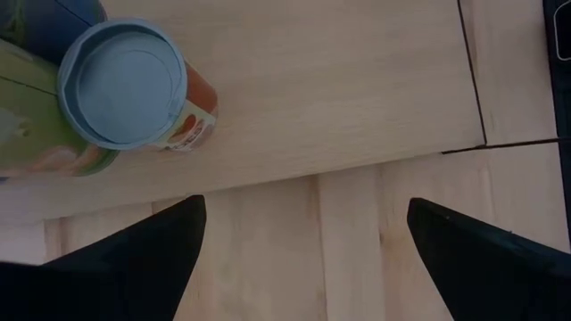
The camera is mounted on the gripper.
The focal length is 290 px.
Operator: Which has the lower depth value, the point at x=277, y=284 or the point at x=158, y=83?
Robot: The point at x=158, y=83.
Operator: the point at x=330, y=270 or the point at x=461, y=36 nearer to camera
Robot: The point at x=461, y=36.
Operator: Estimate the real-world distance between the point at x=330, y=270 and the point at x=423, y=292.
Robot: ~7.6 cm.
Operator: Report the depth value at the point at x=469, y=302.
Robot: ~7.8 cm.
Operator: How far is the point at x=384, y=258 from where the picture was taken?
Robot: ~22.9 cm.
